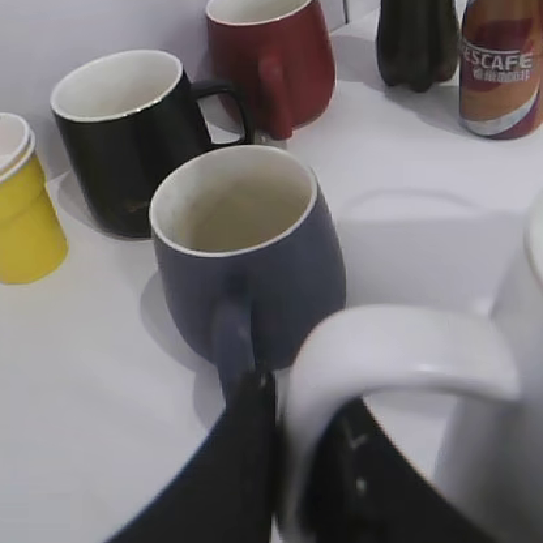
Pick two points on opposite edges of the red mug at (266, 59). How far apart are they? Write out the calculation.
Physical span ≈ 8.6 cm
Edges: (214, 71), (331, 45)
Span in the image = sqrt((331 - 214)^2 + (71 - 45)^2) = 120 px
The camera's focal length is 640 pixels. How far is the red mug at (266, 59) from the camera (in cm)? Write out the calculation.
Depth = focal length * physical span / span in the image = 640 * 8.6 / 120 = 45.9 cm
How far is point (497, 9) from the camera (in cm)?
36.8
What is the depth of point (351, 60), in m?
0.532
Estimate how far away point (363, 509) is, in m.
0.075
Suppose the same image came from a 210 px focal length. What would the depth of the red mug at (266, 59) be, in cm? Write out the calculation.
Depth = focal length * physical span / span in the image = 210 * 8.6 / 120 = 15.1 cm
